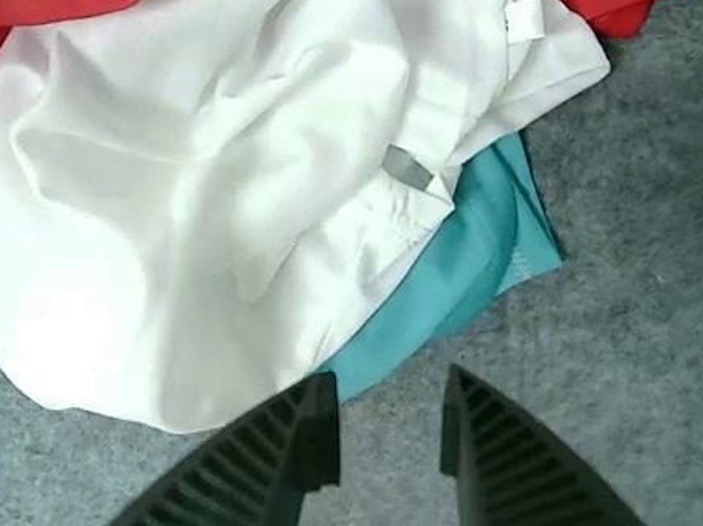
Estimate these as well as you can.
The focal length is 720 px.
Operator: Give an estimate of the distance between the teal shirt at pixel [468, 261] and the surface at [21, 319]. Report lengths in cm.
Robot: That's roughly 14.6 centimetres.
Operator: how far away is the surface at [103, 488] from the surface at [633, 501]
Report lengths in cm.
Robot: I'd say 22.4 centimetres.
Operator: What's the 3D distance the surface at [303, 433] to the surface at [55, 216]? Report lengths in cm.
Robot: It comes to 12.4 centimetres.
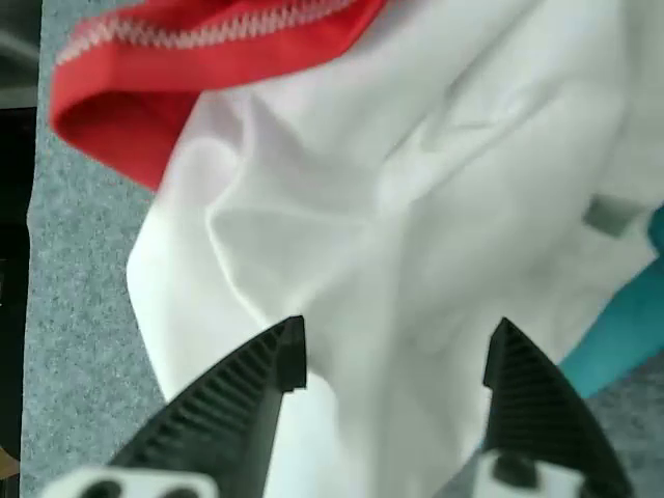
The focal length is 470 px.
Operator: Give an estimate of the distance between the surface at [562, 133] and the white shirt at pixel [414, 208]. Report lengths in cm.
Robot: That's roughly 4.6 centimetres.
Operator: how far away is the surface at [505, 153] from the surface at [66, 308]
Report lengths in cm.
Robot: I'd say 28.7 centimetres.
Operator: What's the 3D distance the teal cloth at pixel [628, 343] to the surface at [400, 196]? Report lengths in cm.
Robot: It comes to 9.6 centimetres.
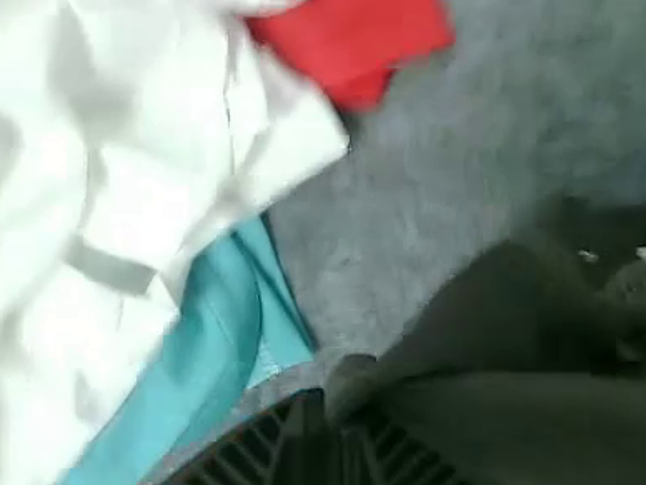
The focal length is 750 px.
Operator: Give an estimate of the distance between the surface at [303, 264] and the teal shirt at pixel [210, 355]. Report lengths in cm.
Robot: That's roughly 4.8 centimetres.
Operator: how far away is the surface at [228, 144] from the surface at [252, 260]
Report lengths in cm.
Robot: I'd say 4.6 centimetres.
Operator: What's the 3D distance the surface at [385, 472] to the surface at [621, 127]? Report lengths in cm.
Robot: It comes to 19.4 centimetres.
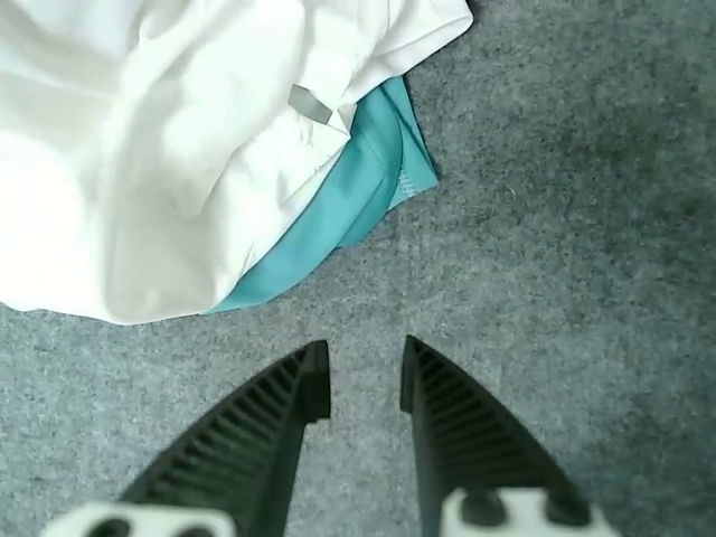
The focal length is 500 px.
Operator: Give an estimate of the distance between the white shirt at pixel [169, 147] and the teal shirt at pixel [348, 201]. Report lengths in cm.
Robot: That's roughly 7.8 centimetres.
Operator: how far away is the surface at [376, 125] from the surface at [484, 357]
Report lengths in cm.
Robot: I'd say 12.3 centimetres.
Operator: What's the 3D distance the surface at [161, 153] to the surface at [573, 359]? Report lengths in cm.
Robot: It comes to 20.3 centimetres.
